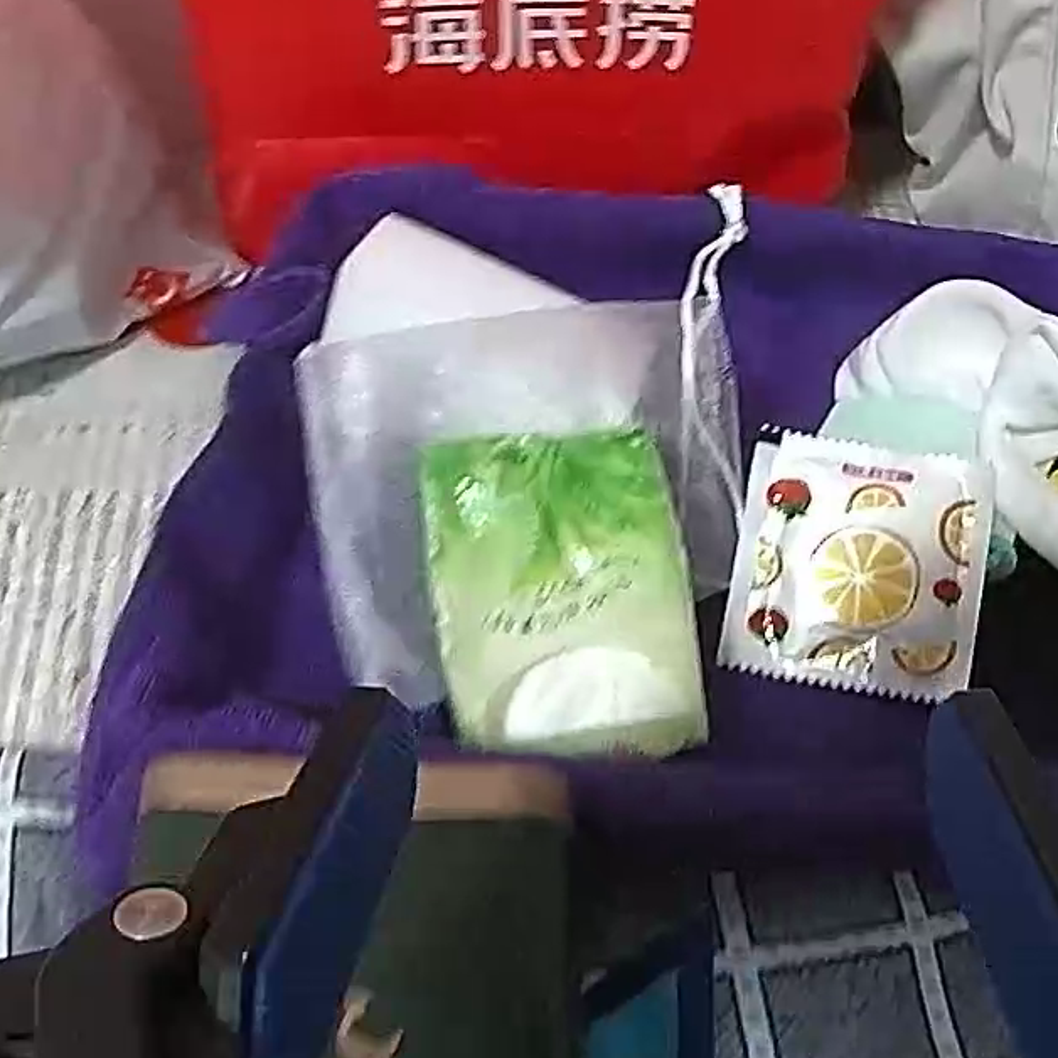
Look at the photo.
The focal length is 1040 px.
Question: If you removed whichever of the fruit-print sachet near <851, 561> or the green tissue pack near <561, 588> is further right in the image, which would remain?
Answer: the green tissue pack

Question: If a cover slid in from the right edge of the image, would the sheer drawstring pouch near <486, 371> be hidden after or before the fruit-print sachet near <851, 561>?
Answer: after

